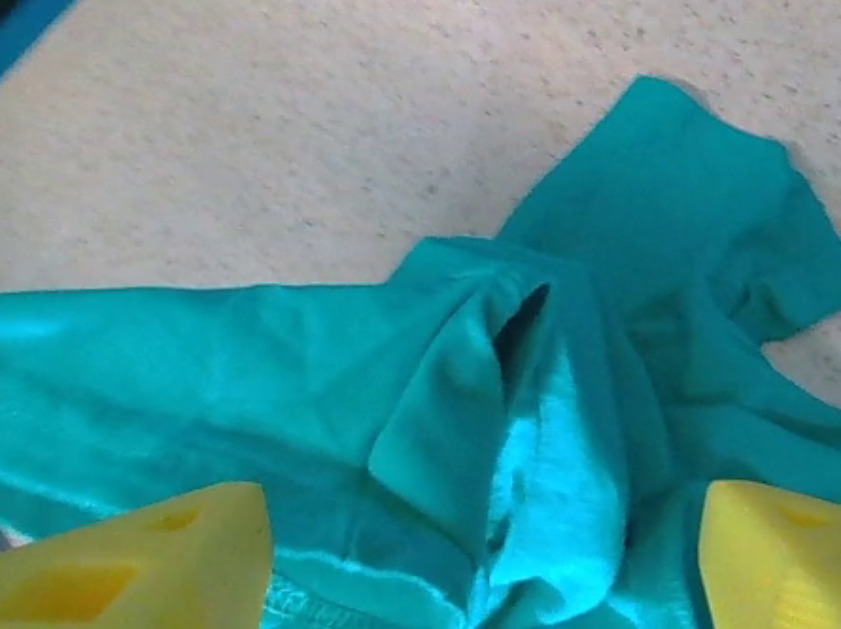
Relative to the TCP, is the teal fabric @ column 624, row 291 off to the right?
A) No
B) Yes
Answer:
B
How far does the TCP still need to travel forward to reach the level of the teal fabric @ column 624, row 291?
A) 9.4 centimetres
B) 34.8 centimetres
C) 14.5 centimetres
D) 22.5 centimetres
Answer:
D
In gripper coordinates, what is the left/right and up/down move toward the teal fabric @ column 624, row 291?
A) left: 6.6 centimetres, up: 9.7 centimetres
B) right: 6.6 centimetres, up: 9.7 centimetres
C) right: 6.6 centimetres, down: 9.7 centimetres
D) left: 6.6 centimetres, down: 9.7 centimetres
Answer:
C
